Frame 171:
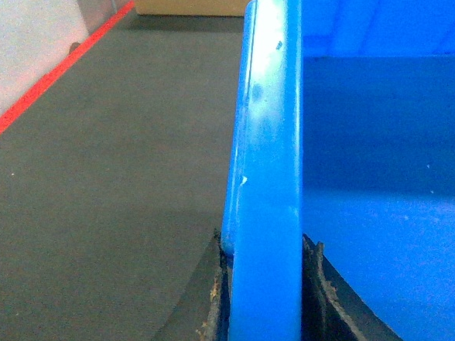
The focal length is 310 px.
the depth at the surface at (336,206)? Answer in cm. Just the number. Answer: 23.5
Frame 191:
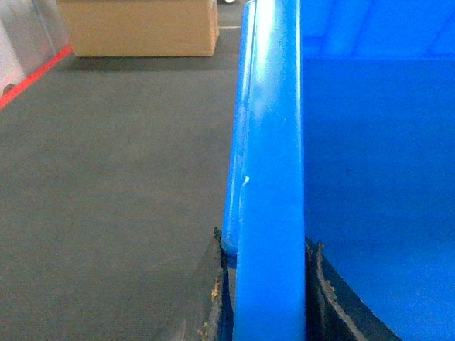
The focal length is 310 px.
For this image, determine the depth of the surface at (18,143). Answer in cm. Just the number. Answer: 66.3
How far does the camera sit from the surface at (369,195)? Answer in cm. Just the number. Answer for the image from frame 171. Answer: 23.5
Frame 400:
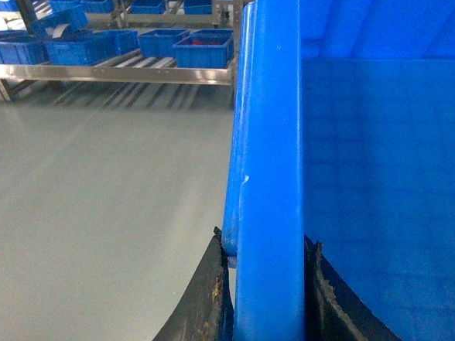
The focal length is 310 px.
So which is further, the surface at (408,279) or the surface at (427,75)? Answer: surface at (427,75)
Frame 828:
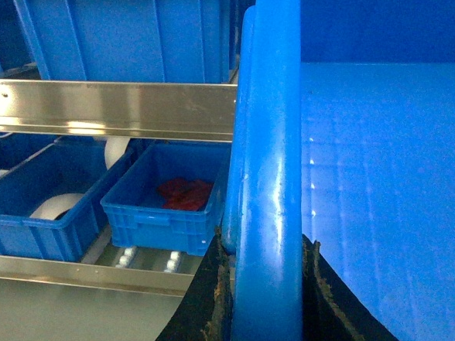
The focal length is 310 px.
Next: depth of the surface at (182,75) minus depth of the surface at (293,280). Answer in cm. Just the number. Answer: 42.6
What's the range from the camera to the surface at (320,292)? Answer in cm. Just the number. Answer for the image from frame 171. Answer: 7.2
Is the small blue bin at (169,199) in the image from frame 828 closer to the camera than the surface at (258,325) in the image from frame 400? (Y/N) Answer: N.
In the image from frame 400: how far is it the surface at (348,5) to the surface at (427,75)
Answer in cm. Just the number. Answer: 10.3
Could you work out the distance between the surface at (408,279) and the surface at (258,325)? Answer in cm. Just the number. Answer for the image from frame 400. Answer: 19.2
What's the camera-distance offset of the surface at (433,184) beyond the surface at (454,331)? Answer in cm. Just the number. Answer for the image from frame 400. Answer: 4.6
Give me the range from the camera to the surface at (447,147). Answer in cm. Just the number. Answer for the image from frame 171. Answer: 25.2
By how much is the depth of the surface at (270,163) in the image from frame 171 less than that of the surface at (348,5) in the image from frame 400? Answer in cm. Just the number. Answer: 15.6
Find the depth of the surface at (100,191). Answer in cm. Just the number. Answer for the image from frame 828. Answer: 98.9
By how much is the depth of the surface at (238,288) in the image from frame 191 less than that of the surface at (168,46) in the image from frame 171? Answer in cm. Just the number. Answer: 73.9
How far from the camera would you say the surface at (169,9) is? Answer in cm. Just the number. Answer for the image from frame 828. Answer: 45.2
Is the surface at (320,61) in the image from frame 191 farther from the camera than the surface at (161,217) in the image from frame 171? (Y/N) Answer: N.
